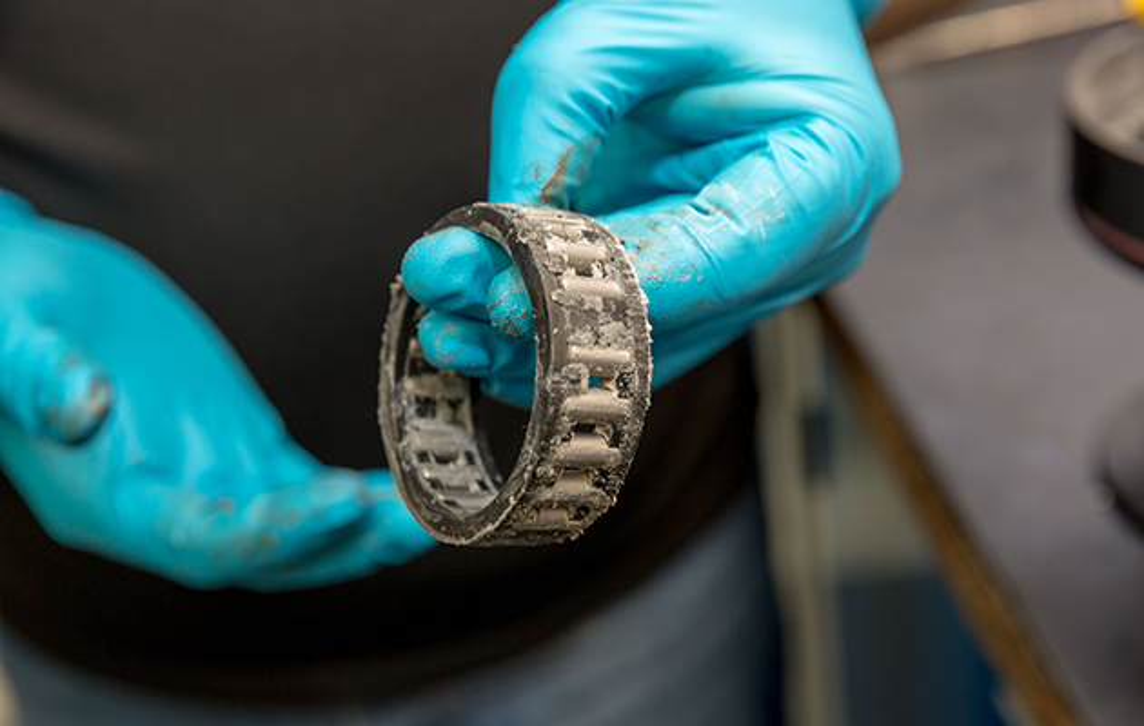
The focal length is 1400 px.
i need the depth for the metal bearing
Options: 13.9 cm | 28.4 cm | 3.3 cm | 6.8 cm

28.4 cm

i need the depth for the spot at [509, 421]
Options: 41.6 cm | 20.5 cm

41.6 cm

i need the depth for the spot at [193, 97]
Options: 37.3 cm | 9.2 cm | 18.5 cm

37.3 cm

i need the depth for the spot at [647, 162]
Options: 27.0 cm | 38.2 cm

38.2 cm

